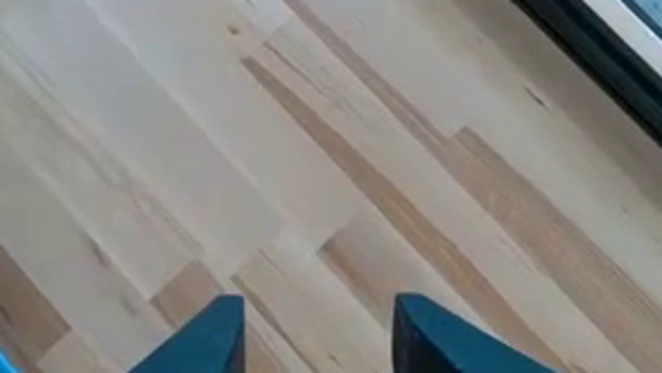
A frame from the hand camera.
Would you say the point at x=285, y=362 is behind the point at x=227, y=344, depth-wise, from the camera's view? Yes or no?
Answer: yes
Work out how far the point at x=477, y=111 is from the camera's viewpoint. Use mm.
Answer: I'd estimate 436 mm.
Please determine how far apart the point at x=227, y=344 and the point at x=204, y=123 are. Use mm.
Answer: The distance is about 358 mm.
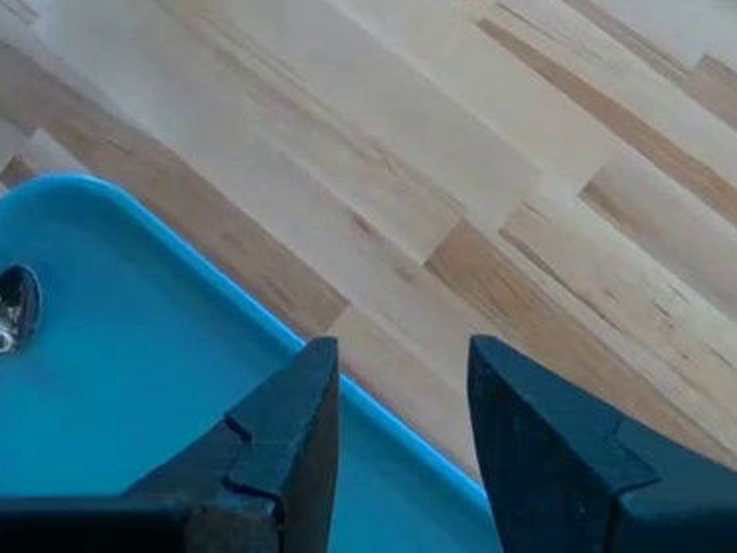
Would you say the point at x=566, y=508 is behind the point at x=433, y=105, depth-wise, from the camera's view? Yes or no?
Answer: no
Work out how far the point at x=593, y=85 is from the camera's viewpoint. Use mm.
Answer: I'd estimate 384 mm.
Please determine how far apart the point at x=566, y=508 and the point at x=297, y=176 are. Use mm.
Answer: The distance is about 342 mm.
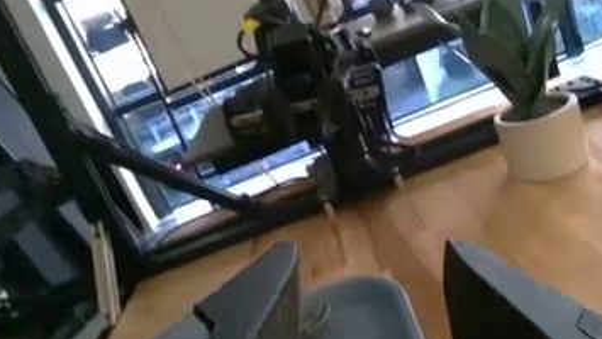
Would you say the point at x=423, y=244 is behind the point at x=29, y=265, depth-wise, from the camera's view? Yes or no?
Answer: no
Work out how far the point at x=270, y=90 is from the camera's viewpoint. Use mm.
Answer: I'd estimate 618 mm.
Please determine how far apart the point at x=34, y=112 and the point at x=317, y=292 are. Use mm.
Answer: The distance is about 463 mm.
